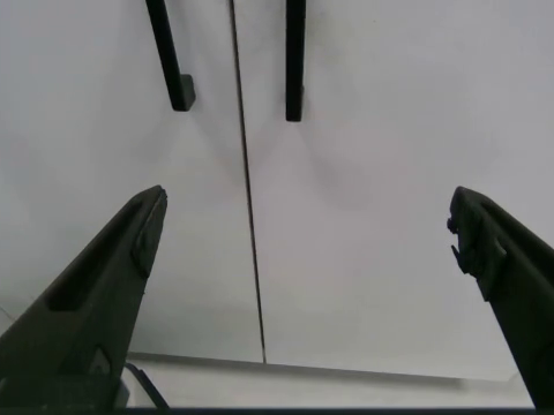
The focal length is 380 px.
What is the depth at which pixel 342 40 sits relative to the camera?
234mm

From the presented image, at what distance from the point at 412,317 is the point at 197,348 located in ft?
1.046

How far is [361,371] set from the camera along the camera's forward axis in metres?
0.582

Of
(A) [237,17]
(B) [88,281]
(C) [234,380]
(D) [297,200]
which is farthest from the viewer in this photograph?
(C) [234,380]

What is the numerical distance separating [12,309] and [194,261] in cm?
34.9

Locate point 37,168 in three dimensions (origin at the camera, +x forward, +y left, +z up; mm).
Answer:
(346, 218, 35)

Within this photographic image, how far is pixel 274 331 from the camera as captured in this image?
1.699ft

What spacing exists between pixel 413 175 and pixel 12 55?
0.312 metres

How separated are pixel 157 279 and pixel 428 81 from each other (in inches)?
14.21

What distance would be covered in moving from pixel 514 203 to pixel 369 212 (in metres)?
0.119

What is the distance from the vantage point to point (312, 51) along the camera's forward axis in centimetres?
24.1

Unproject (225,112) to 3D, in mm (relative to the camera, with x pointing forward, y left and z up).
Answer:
(287, 39, 72)

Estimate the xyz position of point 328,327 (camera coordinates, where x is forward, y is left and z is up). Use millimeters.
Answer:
(498, -68, -160)

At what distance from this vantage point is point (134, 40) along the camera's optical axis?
0.254m

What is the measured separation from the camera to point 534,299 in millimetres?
80

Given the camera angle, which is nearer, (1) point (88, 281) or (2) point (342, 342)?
(1) point (88, 281)

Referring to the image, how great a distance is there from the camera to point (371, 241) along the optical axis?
365mm

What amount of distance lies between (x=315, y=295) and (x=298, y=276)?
43 mm

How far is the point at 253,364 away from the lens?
600 mm

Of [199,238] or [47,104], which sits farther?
[199,238]

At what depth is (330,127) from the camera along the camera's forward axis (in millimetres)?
280

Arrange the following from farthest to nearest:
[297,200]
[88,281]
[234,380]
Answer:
[234,380] → [297,200] → [88,281]

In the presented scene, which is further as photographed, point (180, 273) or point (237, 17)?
point (180, 273)
